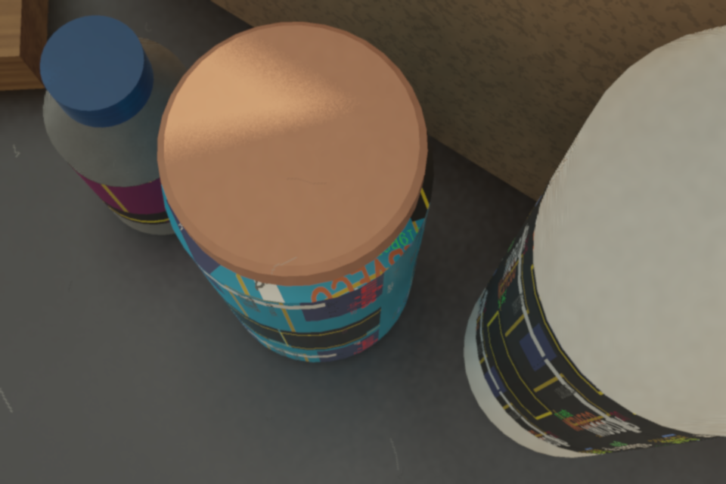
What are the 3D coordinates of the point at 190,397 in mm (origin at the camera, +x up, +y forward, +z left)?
(-58, 347, 64)

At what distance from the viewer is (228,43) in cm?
22.9

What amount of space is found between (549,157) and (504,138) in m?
0.018

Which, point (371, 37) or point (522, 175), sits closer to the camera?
point (371, 37)

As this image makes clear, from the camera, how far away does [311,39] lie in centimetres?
22.9

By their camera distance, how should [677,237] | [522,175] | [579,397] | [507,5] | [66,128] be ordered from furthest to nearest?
[522,175], [66,128], [507,5], [579,397], [677,237]

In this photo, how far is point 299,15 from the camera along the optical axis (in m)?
0.346

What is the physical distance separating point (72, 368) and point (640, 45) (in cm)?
23.3

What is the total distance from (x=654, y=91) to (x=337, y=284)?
0.099 meters

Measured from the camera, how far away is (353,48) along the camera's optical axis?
0.751 ft

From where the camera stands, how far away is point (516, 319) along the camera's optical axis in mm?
233

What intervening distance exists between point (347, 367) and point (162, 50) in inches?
5.21

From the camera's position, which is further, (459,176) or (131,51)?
(459,176)

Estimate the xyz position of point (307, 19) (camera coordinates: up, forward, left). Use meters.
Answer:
(0.082, 0.345, 0.020)

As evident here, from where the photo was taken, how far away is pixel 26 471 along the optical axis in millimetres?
340

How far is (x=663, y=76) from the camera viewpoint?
16.0 cm

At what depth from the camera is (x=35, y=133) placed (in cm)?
37.3
